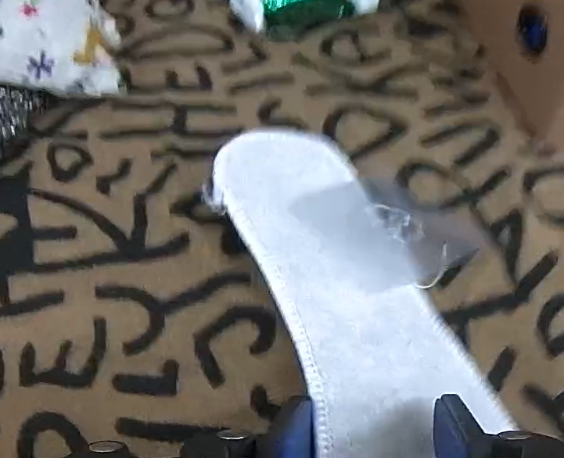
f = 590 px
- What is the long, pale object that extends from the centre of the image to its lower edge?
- A white insole
- Depth to point column 432, row 5, please. Report lengths in cm. Round it.
- 31 centimetres
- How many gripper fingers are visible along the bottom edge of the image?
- Two gripper fingers are visible.
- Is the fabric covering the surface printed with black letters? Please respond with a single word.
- Yes
